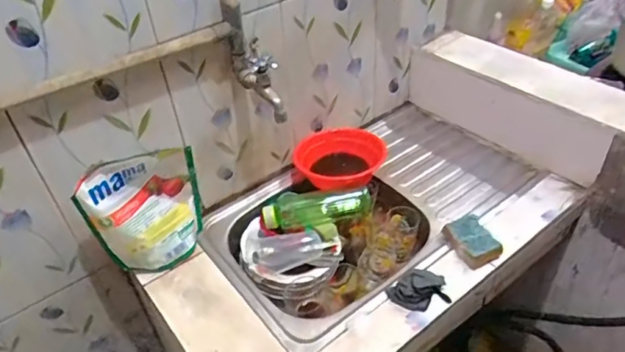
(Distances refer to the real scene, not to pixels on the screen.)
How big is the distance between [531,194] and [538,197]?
0.55 inches

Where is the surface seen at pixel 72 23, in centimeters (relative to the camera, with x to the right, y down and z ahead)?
(-34.6, -21.9, 72.9)

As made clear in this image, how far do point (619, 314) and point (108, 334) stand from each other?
1.114m

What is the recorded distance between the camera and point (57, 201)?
0.856 metres

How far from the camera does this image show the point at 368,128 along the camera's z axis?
1.236 meters

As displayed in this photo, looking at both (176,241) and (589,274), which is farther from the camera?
(589,274)

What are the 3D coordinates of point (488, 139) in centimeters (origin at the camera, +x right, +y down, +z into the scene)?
(41.4, -8.6, 119.0)

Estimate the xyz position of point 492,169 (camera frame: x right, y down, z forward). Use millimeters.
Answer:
(412, -16, 1159)

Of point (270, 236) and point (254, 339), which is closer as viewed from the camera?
point (254, 339)

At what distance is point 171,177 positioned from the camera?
2.983 ft

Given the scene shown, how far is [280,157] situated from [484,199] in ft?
1.498

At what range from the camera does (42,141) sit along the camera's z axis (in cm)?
79.6

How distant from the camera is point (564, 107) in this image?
1052 mm

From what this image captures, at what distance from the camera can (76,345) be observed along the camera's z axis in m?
1.075

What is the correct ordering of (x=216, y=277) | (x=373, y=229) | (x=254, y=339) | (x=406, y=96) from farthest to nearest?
(x=406, y=96)
(x=373, y=229)
(x=216, y=277)
(x=254, y=339)

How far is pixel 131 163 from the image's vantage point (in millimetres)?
852

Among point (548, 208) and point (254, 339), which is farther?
point (548, 208)

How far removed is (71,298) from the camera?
3.287 ft

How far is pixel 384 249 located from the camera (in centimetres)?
107.3

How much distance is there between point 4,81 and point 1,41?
5.5 centimetres

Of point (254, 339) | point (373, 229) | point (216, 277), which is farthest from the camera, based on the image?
point (373, 229)

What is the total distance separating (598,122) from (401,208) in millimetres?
436

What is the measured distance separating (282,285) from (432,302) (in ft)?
0.944
